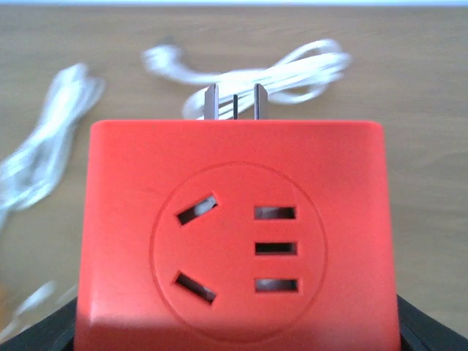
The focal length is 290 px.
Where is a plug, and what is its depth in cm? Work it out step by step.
Position in the image: (238, 235)
Edge pixels: (85, 217), (389, 217)
Span in pixels = 389 - 85 = 304 px
Real span: about 5.7 cm
Distance from the camera = focal length * real span / span in pixels = 290 * 5.7 / 304 = 5.4 cm
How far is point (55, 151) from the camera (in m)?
0.325
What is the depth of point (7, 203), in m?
0.311
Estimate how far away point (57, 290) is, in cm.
27.4
